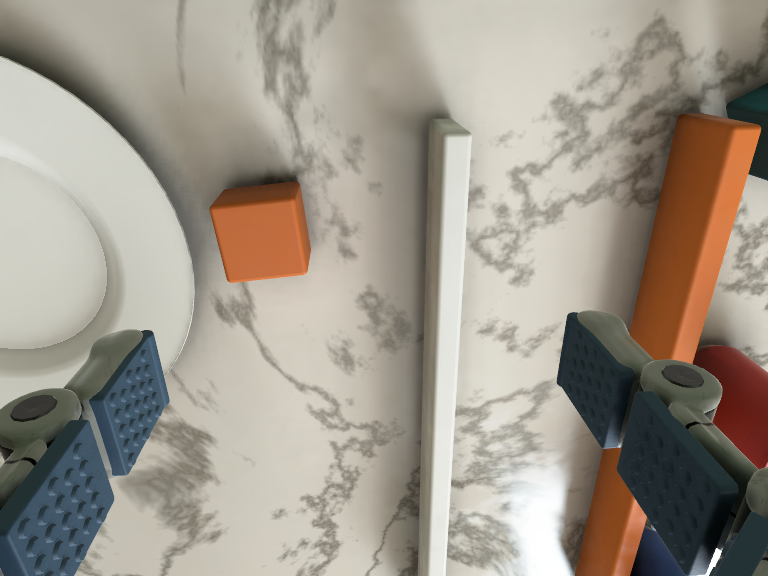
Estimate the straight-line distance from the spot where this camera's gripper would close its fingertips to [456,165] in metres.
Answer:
0.17

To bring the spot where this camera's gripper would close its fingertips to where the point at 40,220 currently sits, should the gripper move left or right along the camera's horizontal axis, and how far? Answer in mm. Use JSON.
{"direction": "left", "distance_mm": 212}

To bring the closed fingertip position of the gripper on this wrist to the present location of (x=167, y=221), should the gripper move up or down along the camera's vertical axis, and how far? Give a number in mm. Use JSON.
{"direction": "up", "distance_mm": 59}

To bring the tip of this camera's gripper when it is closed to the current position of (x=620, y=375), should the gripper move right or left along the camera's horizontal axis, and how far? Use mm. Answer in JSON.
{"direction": "right", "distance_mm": 56}

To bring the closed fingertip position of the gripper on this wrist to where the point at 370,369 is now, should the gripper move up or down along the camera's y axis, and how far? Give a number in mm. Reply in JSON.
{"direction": "down", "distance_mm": 45}

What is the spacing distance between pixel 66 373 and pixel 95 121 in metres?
0.18

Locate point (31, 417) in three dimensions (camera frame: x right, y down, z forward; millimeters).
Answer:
(-67, 25, 98)

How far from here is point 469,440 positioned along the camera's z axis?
1.428 feet

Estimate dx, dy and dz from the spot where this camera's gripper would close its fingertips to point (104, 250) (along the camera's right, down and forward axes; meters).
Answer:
(-0.177, -0.042, 0.197)

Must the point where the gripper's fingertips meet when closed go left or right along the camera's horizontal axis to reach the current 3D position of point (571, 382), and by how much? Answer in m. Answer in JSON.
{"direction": "right", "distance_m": 0.054}

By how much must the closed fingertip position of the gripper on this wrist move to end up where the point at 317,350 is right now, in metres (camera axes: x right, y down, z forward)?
(-0.045, 0.029, 0.248)

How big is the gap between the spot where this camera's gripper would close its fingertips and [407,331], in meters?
0.25

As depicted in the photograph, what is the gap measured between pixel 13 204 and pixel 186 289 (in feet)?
0.38

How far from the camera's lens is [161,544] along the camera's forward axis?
1.522 feet

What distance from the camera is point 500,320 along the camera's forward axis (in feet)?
1.27

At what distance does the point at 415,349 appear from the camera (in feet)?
1.29

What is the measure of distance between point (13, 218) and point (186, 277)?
113 millimetres

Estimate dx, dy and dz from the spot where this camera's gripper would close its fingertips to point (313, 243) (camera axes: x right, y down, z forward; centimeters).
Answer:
(-4.3, -4.8, 21.2)

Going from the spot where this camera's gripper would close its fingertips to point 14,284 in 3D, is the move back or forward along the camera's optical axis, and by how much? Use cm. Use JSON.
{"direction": "forward", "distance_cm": 20.5}

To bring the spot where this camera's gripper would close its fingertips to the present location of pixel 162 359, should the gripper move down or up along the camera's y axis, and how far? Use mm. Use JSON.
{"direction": "down", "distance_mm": 32}
